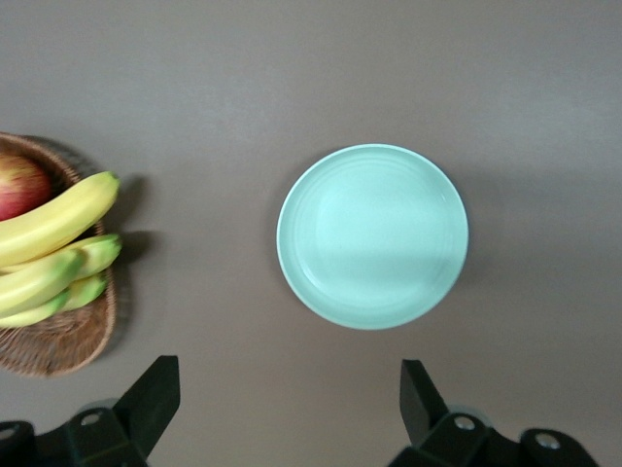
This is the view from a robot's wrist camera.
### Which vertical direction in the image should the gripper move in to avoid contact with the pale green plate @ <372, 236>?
down

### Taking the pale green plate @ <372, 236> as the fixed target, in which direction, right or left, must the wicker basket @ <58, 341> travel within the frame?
right

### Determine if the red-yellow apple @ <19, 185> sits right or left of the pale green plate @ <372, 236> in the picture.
left

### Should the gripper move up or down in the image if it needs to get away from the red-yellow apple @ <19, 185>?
down

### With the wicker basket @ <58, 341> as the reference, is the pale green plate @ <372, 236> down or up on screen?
up

